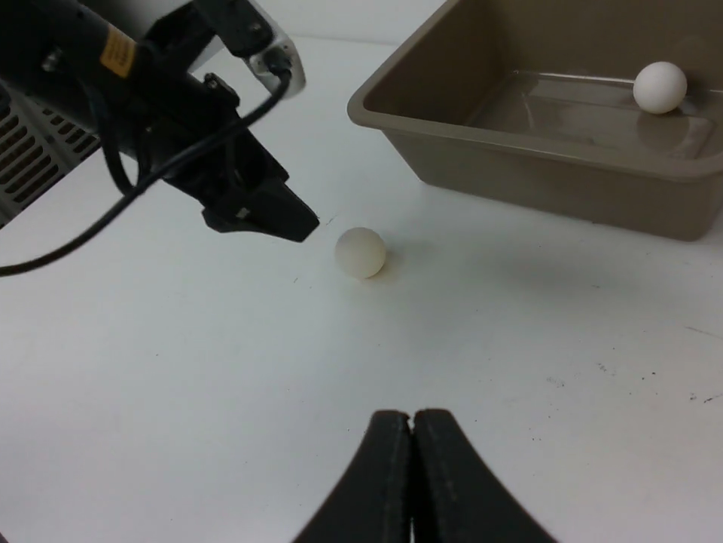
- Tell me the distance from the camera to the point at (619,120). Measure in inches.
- 22.1 inches
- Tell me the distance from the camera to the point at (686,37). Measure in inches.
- 21.0 inches
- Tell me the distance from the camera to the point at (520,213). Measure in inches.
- 20.8 inches
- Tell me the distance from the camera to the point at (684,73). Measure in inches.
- 21.7 inches
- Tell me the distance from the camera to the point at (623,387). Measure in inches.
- 15.7 inches
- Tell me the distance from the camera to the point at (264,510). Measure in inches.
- 16.9 inches
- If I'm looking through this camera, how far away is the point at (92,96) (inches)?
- 14.0 inches
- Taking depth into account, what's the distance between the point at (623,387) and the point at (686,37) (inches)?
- 11.9 inches
